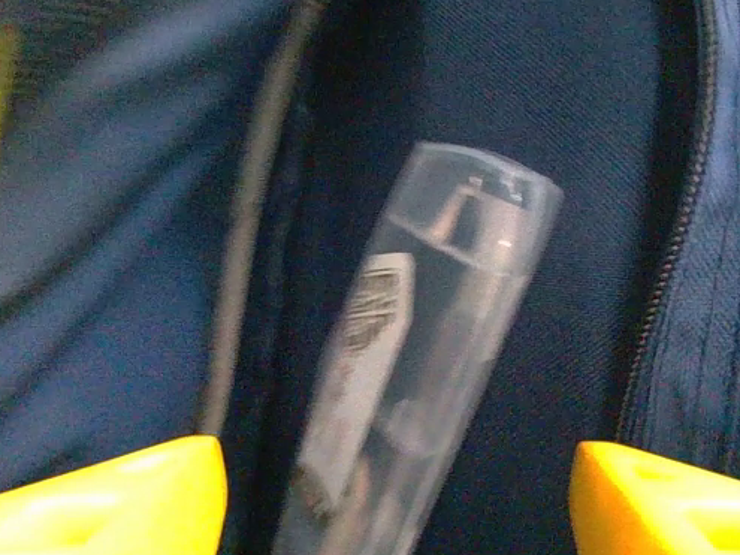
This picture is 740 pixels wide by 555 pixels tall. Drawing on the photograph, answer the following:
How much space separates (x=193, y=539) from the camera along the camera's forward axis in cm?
8.4

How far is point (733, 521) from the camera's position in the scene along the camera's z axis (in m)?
0.071

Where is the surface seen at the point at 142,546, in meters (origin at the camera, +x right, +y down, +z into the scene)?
(-0.026, 0.031, 0.069)

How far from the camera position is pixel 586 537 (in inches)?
3.46

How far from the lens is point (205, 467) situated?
88 millimetres

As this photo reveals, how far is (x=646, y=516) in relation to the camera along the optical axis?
6.8cm

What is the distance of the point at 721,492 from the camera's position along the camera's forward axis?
0.237ft

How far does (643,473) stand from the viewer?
0.078 metres

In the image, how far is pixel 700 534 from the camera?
64 mm

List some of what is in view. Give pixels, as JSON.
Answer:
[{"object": "clear plastic tube", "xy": [416, 373]}, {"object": "bag", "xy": [582, 192]}]
